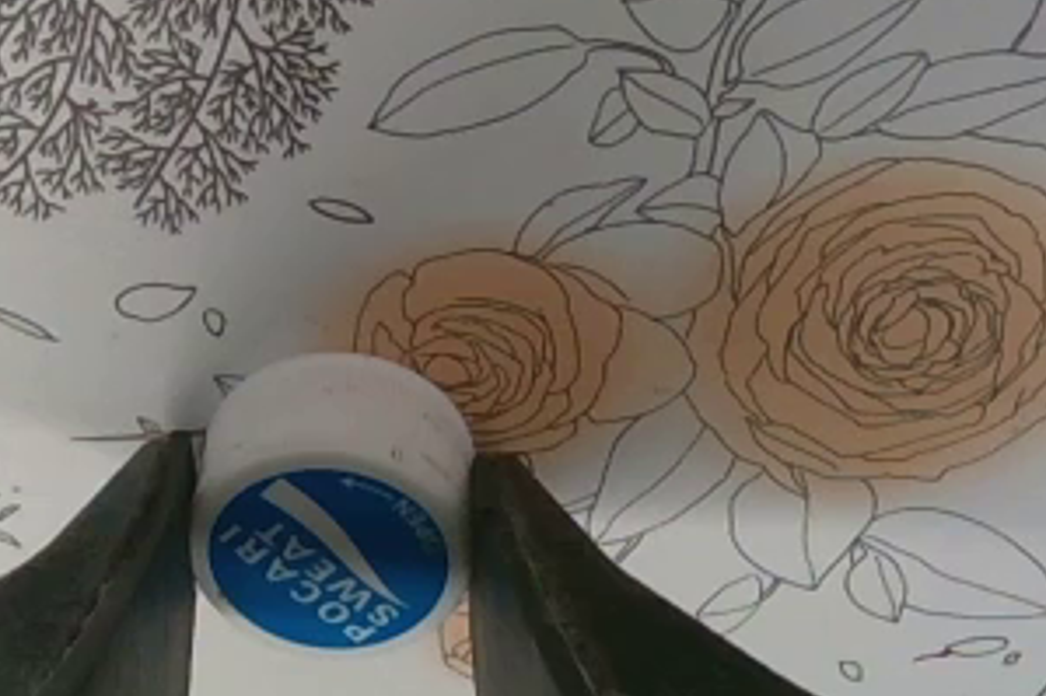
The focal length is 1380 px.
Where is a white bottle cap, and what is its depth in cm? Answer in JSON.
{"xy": [334, 477], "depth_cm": 13.2}
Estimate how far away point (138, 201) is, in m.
0.134
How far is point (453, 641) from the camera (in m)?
0.164
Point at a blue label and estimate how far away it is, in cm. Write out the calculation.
Location: (327, 557)
Edges: (208, 559), (446, 559)
Span in the image = 446 - 208 = 238 px
Real span ≈ 2.4 cm
Depth = focal length * real span / span in the image = 1380 * 2.4 / 238 = 13.9 cm
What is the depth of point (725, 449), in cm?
14.5
